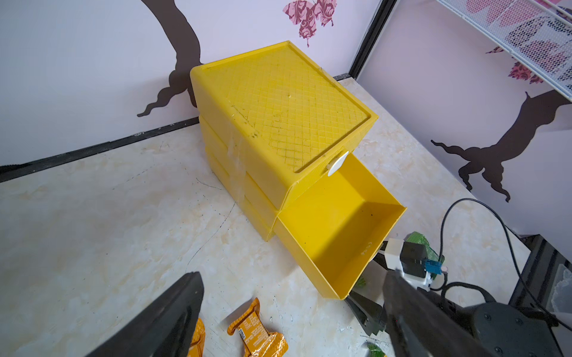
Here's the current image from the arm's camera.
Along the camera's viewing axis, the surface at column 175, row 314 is 8 cm out.
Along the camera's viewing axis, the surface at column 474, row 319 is 23 cm out.
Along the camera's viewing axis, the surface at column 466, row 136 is 61 cm out.
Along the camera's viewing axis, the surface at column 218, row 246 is 37 cm out.
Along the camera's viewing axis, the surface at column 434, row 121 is 67 cm out.
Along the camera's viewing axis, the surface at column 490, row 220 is 55 cm out.
